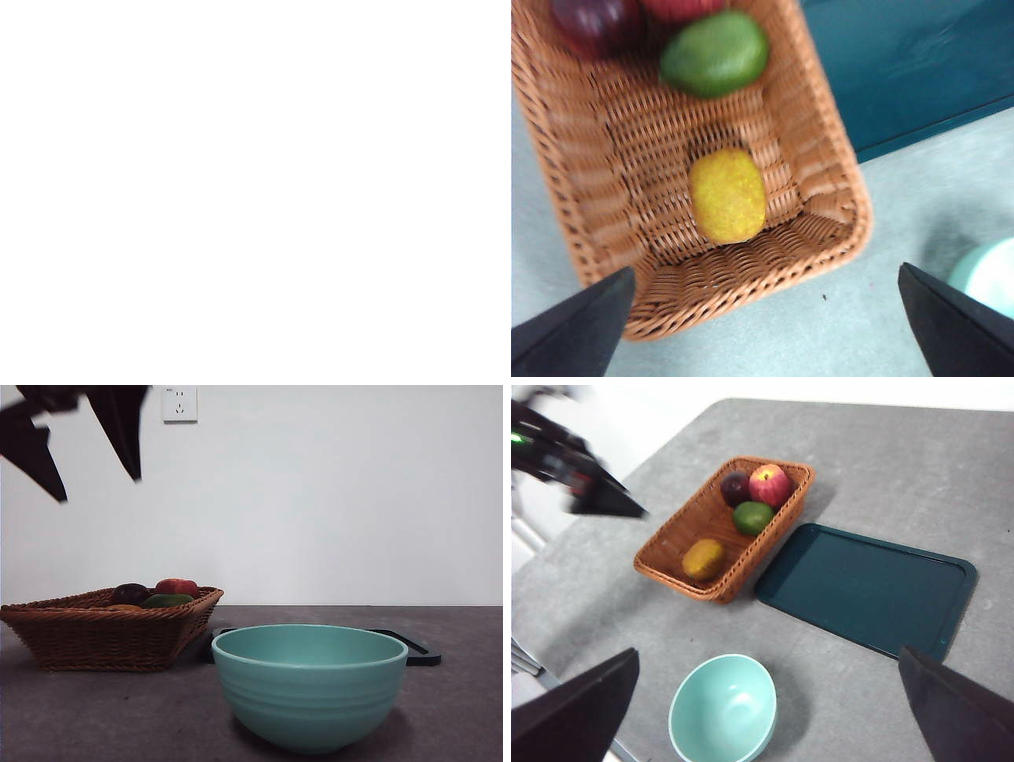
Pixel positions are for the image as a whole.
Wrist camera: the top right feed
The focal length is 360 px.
In camera coordinates, the dark purple fruit located at (592, 20) has a depth of 23.7 centimetres.
The TCP must translate sideways to align with the green fruit located at (715, 53), by 3.8 centimetres left.
The dark purple fruit located at (592, 20) is positioned to the gripper's left.
The separation between the fingertips and the wicker basket located at (825, 168) measures 15.7 centimetres.
To bring the tool in line with the yellowish fruit located at (727, 196), nudge it left.
For the arm to point straight at the green fruit located at (715, 53), its up/down shift in the gripper's own frame is 7.3 centimetres up.
